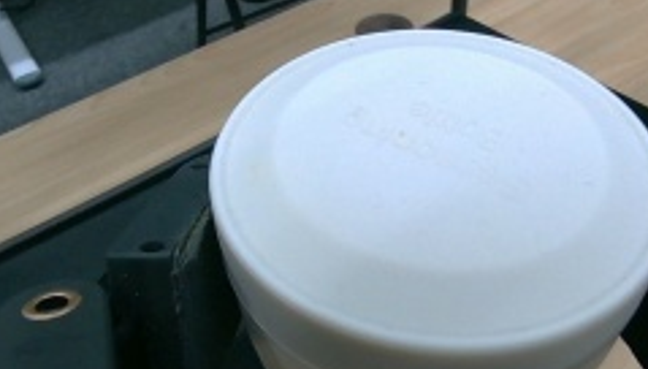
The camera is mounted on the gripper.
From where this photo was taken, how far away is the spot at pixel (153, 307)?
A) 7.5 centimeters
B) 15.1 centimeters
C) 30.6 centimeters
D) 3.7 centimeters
A) 7.5 centimeters
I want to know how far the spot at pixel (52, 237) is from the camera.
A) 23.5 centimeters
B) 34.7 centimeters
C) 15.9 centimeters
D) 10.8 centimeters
B) 34.7 centimeters
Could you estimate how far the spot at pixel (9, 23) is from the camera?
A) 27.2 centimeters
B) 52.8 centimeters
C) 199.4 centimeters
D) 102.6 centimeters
C) 199.4 centimeters
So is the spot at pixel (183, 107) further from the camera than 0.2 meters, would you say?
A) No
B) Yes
B) Yes
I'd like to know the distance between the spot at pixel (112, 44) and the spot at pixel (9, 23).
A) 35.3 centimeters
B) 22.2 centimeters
A) 35.3 centimeters
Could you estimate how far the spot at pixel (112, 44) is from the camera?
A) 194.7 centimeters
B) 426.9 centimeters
A) 194.7 centimeters
